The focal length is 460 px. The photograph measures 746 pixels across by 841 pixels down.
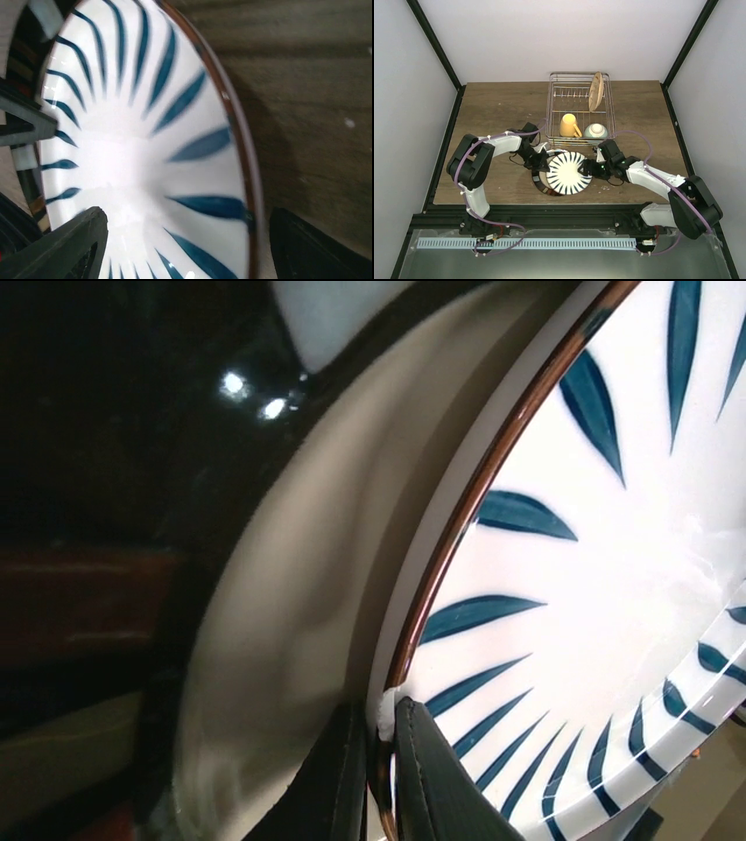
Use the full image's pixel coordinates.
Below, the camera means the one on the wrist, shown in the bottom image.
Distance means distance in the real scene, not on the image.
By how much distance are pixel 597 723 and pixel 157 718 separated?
0.156m

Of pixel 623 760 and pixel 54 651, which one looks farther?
pixel 623 760

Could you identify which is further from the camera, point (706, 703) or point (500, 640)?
point (706, 703)

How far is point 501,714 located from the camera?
125mm

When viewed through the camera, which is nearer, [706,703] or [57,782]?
[57,782]

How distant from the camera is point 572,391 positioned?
0.254 ft

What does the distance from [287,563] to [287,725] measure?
0.033 m

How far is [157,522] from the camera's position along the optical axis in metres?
0.043

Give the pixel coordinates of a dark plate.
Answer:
(117, 457)

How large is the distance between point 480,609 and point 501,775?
0.243 ft

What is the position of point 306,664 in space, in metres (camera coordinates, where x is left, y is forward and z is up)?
(0.012, 0.075, -0.017)

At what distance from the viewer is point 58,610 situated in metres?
0.039

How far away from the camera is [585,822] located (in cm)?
17.6

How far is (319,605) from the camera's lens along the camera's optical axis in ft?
0.233

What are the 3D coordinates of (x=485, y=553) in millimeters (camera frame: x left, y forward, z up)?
(-21, 88, 2)

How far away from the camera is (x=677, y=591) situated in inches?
5.63

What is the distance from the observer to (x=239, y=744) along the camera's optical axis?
7.3 cm
